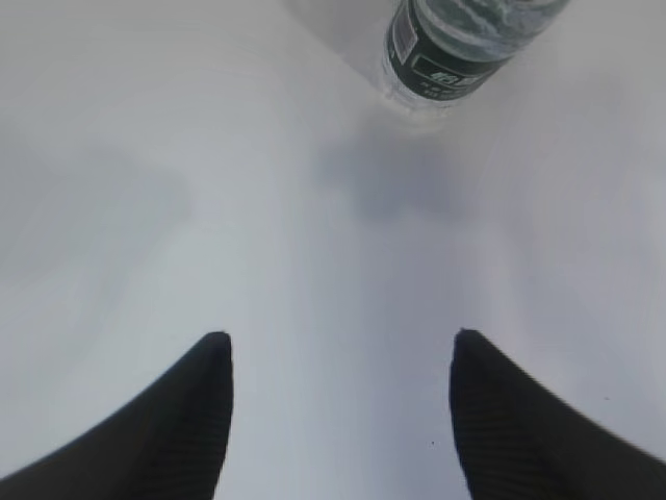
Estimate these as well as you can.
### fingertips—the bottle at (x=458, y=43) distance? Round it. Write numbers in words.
fourteen centimetres

